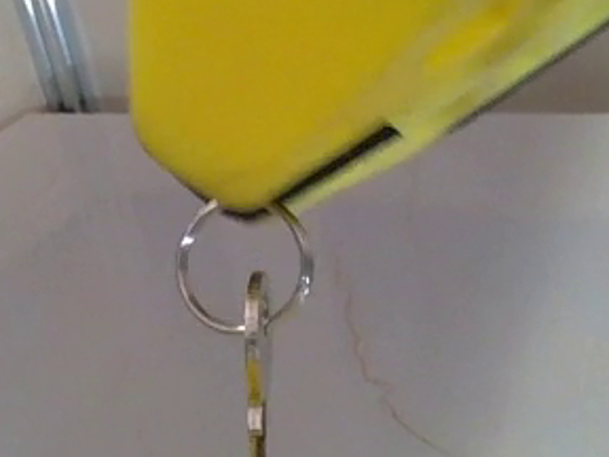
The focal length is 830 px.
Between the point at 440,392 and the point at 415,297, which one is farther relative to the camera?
the point at 415,297

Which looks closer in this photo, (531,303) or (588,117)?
(531,303)

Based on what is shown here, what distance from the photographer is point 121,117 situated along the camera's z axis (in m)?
0.679

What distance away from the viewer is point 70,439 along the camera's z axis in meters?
0.340

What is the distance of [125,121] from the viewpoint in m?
0.668

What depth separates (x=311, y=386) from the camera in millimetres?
346

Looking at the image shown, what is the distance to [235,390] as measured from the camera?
13.82 inches

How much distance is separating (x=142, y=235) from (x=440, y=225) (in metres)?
0.173

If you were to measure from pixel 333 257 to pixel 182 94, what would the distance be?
1.197ft

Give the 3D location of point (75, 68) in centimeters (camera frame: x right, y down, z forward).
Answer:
(-21.6, -15.0, 76.4)

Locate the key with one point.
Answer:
(252,409)

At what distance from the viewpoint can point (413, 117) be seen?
74 millimetres

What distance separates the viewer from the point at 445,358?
348 millimetres

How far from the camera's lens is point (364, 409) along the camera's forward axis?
329 millimetres

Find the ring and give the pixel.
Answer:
(246,267)

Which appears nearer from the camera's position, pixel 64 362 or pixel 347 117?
pixel 347 117

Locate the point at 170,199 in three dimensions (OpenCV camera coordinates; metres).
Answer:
(-0.086, -0.018, 0.524)

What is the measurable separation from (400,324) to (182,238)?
6.14 inches

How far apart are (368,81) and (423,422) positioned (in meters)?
0.274
